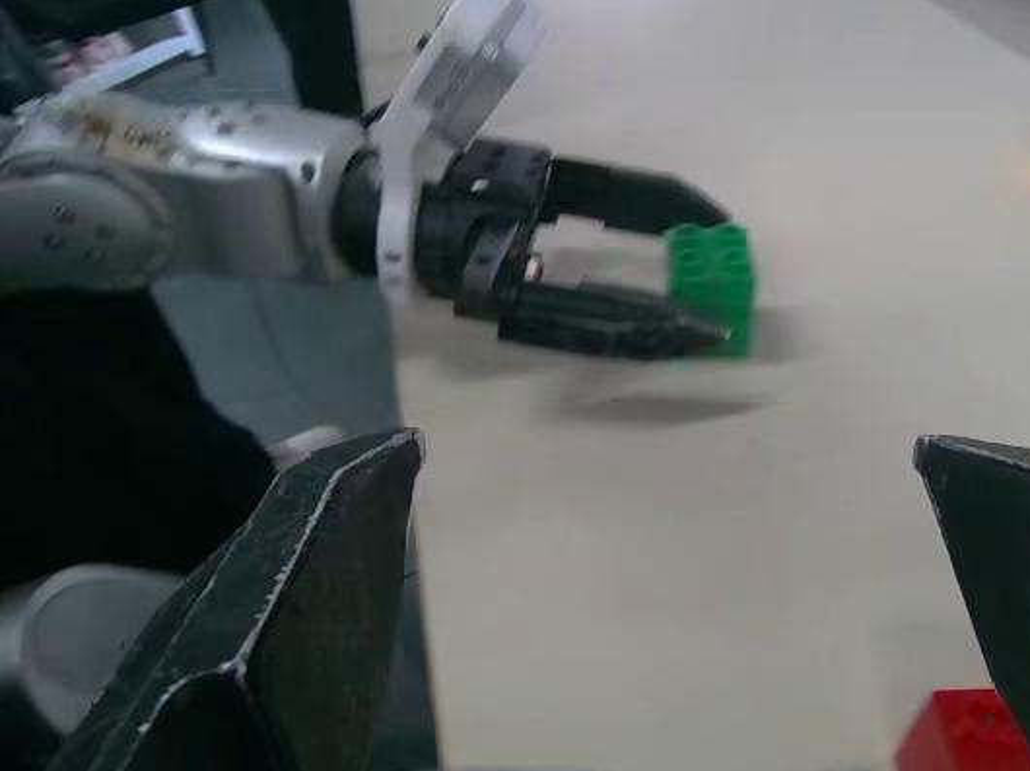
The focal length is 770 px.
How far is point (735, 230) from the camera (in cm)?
28.0
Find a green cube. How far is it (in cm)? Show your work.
Location: (710, 284)
Edge pixels: (669, 293), (754, 288)
Apparent span = √((754 − 669)² + (293 − 288)²) = 85 px
Real span ≈ 2.9 cm
Depth = focal length × real span ÷ apparent span = 770 × 2.9 ÷ 85 = 26.3 cm
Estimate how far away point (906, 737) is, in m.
0.181
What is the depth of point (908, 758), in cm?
18.0
